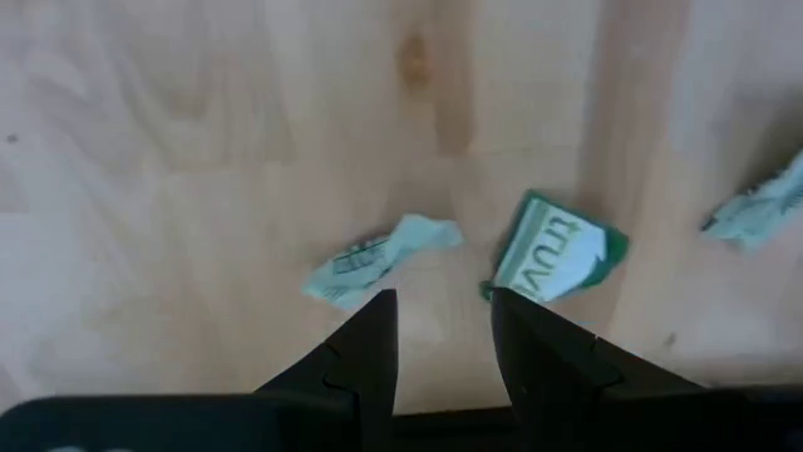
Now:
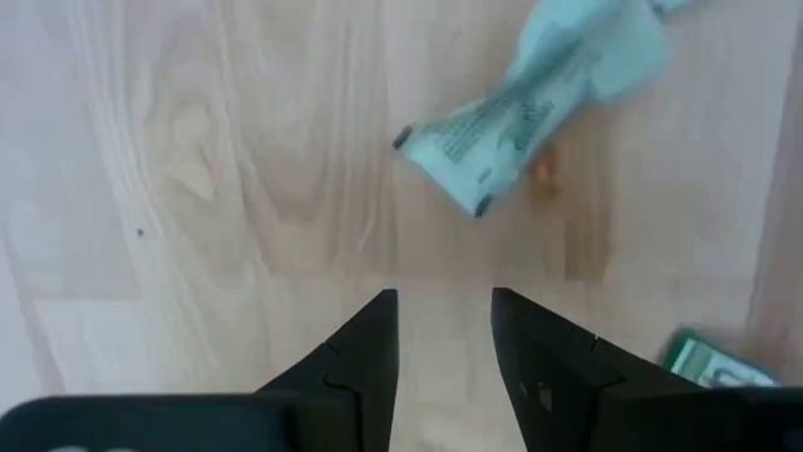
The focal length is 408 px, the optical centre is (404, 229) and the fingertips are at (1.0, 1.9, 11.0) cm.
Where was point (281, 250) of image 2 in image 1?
[177, 146]
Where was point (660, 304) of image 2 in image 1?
[513, 171]
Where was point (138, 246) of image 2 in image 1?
[13, 153]
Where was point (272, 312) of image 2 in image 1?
[179, 209]
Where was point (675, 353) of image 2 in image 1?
[524, 210]
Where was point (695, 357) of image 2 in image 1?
[538, 211]
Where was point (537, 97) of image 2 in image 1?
out of view
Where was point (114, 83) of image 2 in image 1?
out of view
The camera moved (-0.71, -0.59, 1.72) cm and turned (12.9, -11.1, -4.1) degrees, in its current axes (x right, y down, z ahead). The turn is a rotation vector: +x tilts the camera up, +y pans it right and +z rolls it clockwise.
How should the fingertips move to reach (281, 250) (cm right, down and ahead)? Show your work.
In image 1: (177, 146)
Lens distortion: small
Without the rotation = (177, 146) rotated by (-12.9, 11.1, 4.1) degrees = (278, 230)
Shift in y = 230 - 250 = -20 px
Pixels from centre = 230 - 229 = 1 px
Depth = (focal length * move down - pixels from centre * move ahead) / shift = (408 * (-0.59) - 1 * 1.72) / (-20) = (-240.72 - 1.72) / (-20) = -242.44 / (-20) = 12.1 cm
Right of the camera = (x - centre x) * depth / focal length = (281 - 404) * 12.1 / 408 = -3.6 cm
Down from the camera = (y - centre y) * depth / focal length = (250 - 229) * 12.1 / 408 = 0.6 cm
From the fingertips = (right, down, depth) - fingertips = (-3.6, 0.6, 12.1) - (1.0, 1.9, 11.0) = (-4.6, -1.3, 1.1) cm
Would closing now pinch that exact spot? no
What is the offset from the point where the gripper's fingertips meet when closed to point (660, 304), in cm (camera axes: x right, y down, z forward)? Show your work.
In image 1: (513, 171)
Lens distortion: small
Without the rotation = (513, 171) rotated by (-12.9, 11.1, 4.1) degrees = (604, 274)
Shift in x = 604 - 660 = -56 px
Pixels from centre = 604 - 404 = 200 px
Depth = (focal length * move right - pixels from centre * move ahead) / shift = (408 * (-0.71) - 200 * 1.72) / (-56) = (-289.68 - 344) / (-56) = -633.68 / (-56) = 11.3 cm
Right of the camera = (x - centre x) * depth / focal length = (660 - 404) * 11.3 / 408 = 7.1 cm
Down from the camera = (y - centre y) * depth / focal length = (304 - 229) * 11.3 / 408 = 2.1 cm
From the fingertips = (right, down, depth) - fingertips = (7.1, 2.1, 11.3) - (1.0, 1.9, 11.0) = (6.1, 0.2, 0.3) cm
Would closing now pinch that exact spot? no
